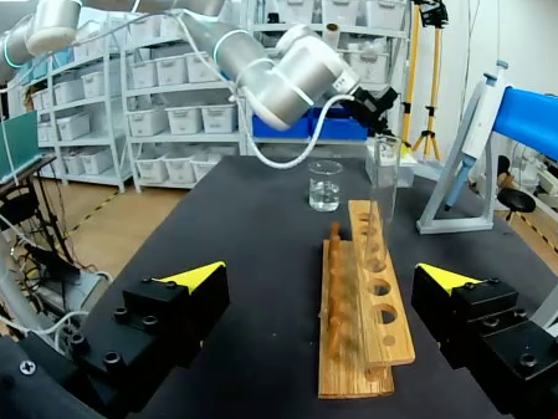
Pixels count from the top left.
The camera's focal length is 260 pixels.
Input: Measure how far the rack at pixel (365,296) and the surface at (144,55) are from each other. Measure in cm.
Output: Somewhere around 294 centimetres.
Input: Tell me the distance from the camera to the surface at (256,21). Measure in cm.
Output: 168 centimetres.
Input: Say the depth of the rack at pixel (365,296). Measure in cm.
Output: 20 centimetres or so.
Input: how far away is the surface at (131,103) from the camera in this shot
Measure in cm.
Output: Depth: 233 centimetres.
